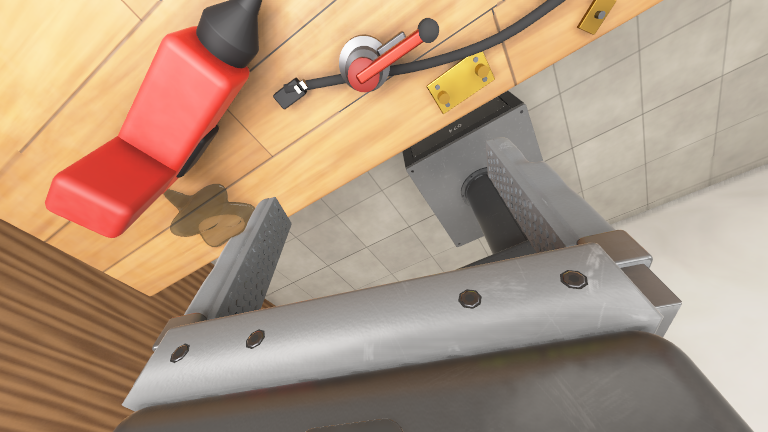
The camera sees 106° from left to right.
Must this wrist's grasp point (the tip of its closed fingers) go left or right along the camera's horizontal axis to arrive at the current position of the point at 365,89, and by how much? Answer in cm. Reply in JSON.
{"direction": "left", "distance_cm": 2.4}

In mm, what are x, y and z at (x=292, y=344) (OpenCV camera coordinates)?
(-20, 29, 64)

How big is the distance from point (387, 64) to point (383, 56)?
11mm

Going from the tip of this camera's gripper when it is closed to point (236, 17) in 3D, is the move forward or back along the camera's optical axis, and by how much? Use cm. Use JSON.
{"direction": "forward", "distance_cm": 22.1}

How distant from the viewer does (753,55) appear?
117.2 centimetres

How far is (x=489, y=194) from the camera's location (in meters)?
1.015

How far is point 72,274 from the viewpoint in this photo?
1220mm

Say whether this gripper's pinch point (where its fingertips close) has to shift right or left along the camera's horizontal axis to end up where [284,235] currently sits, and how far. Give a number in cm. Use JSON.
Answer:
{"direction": "left", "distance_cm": 5.1}

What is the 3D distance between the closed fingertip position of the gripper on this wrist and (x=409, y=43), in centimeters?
30.4

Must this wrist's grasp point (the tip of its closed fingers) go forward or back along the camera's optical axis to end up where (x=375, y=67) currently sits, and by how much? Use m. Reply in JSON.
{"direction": "forward", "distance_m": 0.237}

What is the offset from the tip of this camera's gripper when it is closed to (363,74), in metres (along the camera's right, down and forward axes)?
(-0.026, -0.177, 0.242)

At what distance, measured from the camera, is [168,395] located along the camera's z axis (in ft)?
0.207

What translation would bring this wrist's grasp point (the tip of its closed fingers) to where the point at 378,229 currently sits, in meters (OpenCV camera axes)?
(-0.030, 0.094, 1.528)

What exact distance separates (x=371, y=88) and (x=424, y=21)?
0.343ft

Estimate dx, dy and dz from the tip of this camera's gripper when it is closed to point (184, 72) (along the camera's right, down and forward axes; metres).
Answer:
(-0.255, -0.169, 0.220)

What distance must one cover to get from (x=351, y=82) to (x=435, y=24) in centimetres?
12.9

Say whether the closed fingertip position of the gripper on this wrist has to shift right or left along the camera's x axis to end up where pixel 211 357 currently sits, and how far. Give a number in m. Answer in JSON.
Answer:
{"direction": "left", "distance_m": 0.038}

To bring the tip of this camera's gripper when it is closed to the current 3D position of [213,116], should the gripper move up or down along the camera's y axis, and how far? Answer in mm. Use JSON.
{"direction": "up", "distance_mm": 129}

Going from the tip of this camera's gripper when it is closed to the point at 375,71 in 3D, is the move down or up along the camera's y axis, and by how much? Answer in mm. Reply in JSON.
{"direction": "up", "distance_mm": 180}

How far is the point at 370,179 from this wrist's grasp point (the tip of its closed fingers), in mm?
1330
